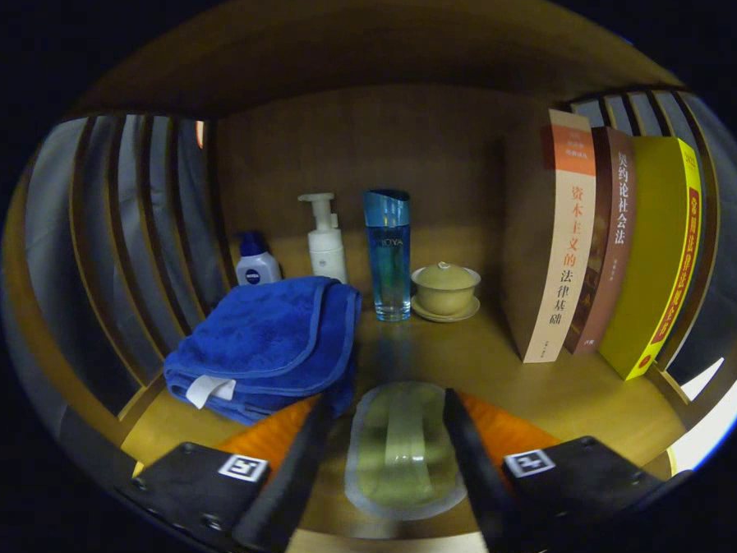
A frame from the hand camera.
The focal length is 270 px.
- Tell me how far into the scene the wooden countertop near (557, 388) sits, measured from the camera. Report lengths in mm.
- Approximately 185mm.
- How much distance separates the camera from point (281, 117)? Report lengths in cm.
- Roughly 30.7cm.
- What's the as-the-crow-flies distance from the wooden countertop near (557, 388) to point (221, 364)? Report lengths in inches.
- About 12.0in.
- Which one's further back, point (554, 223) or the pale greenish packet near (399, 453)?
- Farther: point (554, 223)
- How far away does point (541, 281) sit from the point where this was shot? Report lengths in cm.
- Roughly 20.5cm.
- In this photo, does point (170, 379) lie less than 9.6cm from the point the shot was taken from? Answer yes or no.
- No.
